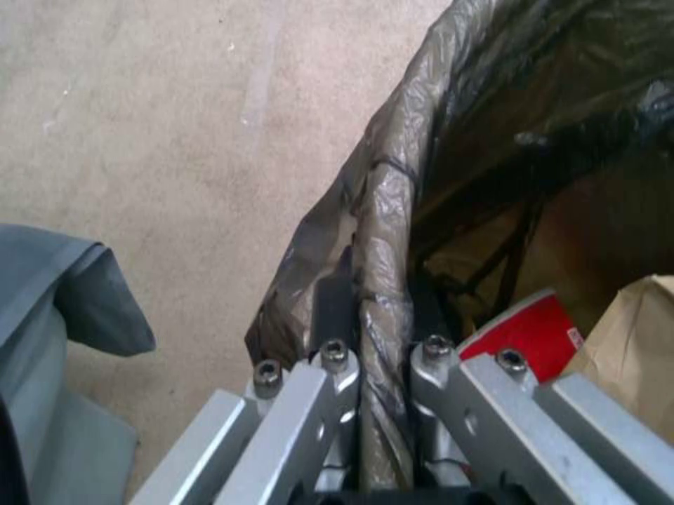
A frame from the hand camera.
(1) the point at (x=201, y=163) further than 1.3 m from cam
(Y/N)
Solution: N
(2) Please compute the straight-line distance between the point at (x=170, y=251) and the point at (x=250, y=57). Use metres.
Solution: Approx. 0.384 m
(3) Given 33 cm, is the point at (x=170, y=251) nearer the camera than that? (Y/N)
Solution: N
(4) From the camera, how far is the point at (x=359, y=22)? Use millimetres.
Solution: Approx. 808 mm
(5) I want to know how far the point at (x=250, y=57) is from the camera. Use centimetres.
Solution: Approx. 75.2 cm
